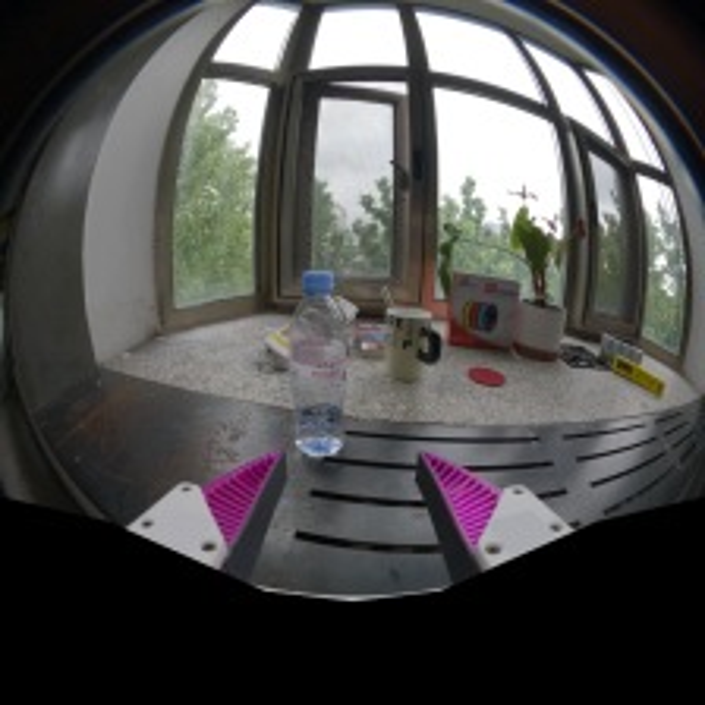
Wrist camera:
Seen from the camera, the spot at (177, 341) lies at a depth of 28.7 inches.
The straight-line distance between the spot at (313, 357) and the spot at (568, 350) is 35.8 inches.
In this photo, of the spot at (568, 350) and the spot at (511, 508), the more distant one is the spot at (568, 350).
